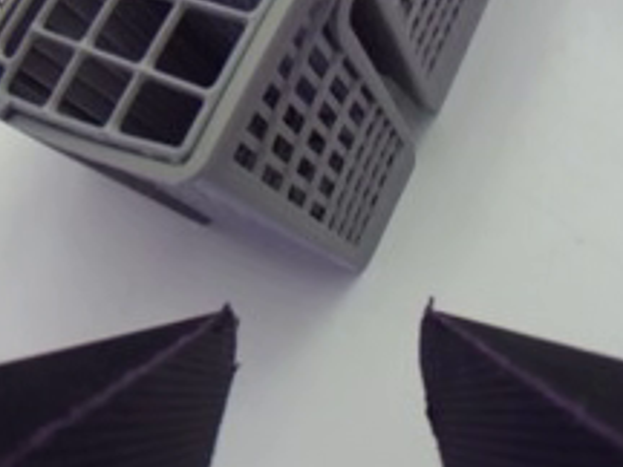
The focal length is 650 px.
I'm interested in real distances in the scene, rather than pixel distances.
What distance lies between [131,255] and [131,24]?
13.9cm

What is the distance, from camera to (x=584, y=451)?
54 millimetres

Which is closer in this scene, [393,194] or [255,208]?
[255,208]

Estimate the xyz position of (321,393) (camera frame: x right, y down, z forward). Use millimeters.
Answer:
(3, 56, 222)

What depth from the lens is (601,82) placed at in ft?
0.69

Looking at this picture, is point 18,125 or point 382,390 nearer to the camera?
point 18,125

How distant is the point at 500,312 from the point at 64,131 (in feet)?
0.48

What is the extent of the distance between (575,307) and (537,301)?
13mm

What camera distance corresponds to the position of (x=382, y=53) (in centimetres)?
18.2

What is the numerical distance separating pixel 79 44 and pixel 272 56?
46 mm

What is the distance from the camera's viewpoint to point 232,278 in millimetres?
244

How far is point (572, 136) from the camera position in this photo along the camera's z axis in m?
0.21

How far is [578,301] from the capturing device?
199mm

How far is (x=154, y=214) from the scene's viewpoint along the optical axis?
10.40 inches

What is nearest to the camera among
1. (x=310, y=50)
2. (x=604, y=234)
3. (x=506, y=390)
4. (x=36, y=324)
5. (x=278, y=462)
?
(x=506, y=390)

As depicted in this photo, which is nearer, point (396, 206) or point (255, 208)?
point (255, 208)

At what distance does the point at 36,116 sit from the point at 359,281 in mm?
127

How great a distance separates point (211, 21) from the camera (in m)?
0.13

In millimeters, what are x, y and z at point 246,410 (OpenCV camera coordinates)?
(-23, 64, 230)

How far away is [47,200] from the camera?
28.7 centimetres

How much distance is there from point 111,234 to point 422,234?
13.2 cm

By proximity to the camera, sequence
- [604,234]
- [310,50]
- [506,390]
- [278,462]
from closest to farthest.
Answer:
[506,390], [310,50], [604,234], [278,462]

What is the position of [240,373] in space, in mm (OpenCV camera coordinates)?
(-26, 51, 234)
